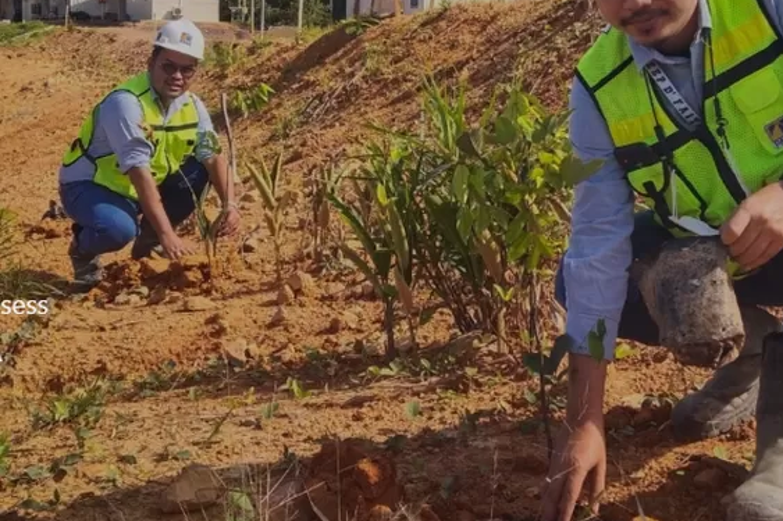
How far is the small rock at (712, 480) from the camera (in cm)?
208.8
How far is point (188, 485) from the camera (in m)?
2.104
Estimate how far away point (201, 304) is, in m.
3.930
